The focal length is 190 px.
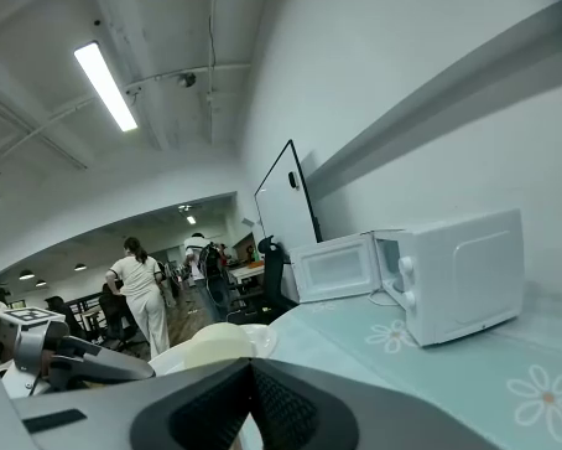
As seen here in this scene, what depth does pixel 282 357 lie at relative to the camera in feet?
1.408

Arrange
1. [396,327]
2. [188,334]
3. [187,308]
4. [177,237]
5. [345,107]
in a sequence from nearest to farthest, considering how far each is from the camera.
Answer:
[396,327] → [345,107] → [188,334] → [187,308] → [177,237]

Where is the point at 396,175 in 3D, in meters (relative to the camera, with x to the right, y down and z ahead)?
(0.624, -0.282, 0.973)

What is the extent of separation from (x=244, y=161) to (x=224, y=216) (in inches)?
89.06

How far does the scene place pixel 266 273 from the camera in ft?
6.381

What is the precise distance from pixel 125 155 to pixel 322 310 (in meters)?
3.998

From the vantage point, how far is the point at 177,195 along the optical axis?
2939 millimetres

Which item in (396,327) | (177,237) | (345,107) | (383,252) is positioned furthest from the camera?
(177,237)

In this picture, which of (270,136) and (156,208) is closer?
(270,136)

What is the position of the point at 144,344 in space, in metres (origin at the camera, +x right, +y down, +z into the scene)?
(-2.351, 2.000, 2.267)

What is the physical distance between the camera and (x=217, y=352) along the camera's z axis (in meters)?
0.157

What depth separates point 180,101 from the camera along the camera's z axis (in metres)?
2.290

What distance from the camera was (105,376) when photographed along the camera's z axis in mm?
88

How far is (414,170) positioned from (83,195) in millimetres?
4471

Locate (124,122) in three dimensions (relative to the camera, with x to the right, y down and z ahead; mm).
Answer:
(-1755, -1326, 1687)

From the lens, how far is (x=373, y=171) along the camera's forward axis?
3.666 ft

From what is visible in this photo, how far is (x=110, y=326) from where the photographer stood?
1.677 metres

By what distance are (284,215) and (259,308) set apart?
0.873 m

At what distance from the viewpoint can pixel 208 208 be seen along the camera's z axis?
5080 millimetres

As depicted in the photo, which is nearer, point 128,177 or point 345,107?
point 345,107

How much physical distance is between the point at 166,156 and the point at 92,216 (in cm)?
174.0

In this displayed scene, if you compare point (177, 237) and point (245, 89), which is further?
point (177, 237)

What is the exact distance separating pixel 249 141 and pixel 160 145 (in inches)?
67.16
